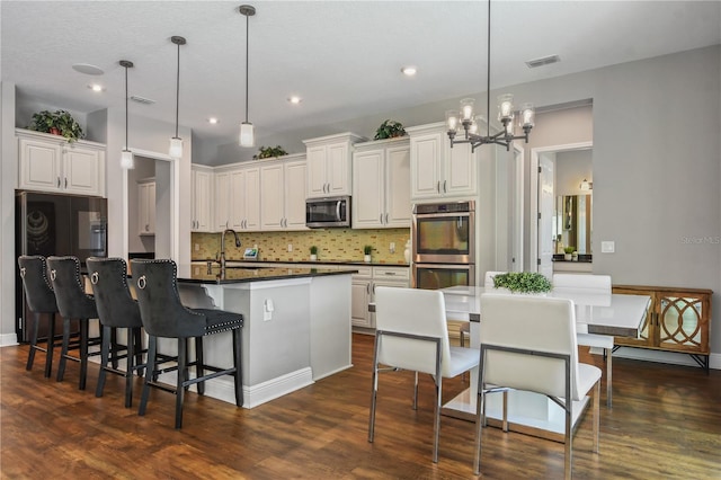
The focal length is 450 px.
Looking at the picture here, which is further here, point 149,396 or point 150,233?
point 150,233

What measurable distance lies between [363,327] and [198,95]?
11.3 feet

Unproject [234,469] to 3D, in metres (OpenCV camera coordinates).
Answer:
(-0.61, 1.12, 2.22)

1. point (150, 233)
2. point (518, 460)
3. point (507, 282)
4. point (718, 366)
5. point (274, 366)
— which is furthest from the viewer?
point (150, 233)

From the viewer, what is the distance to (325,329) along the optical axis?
377 cm

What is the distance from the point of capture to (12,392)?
337cm

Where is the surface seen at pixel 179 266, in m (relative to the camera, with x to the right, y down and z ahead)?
(-1.59, 0.23, 4.00)

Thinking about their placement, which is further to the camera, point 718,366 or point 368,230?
point 368,230

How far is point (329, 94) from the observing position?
17.6ft

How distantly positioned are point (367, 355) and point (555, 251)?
182 inches

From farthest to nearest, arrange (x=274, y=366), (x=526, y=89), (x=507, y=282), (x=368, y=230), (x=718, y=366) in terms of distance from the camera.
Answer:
(x=368, y=230), (x=526, y=89), (x=718, y=366), (x=274, y=366), (x=507, y=282)

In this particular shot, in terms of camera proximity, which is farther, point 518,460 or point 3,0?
point 3,0

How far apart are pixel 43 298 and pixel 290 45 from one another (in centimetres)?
309

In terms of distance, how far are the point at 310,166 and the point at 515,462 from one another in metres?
4.74

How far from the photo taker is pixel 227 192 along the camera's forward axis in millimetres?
7465

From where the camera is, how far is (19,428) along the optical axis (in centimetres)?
271

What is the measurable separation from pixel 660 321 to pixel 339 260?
3875 millimetres

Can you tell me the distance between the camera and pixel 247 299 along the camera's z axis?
3131 mm

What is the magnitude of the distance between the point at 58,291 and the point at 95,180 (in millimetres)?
2741

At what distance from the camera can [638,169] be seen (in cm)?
440

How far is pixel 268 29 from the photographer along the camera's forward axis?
3.75 metres

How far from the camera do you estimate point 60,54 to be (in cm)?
426

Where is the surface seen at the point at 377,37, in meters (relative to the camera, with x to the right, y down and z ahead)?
(0.15, -1.73, 3.88)
